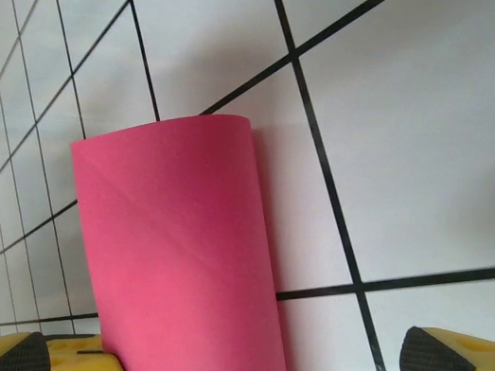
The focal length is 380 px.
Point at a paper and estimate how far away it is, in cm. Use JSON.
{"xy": [179, 275], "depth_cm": 14.9}
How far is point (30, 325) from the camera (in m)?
0.459
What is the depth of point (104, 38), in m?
0.268
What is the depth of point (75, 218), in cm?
33.2
